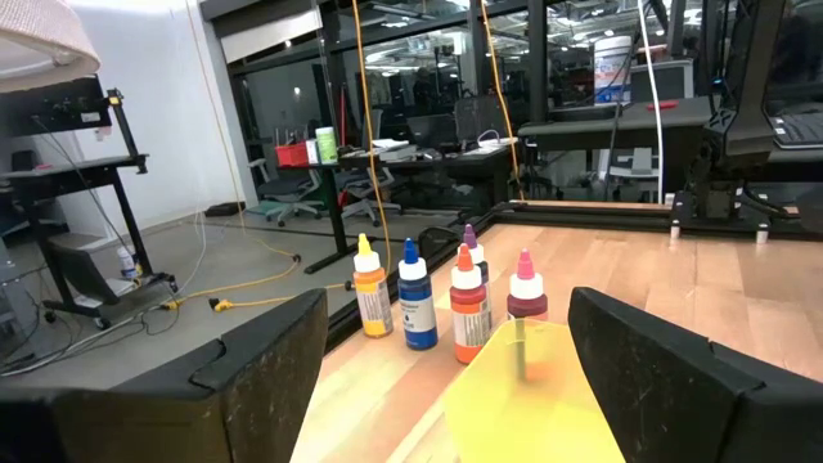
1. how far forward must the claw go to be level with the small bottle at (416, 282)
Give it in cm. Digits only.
30
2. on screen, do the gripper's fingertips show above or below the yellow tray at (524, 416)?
above
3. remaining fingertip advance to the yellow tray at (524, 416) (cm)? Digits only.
18
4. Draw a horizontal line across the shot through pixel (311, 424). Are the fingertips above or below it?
above
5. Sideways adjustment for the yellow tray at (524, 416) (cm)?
8 to the right
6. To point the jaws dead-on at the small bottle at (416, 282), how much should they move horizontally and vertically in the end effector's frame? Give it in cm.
1 to the left and 14 down
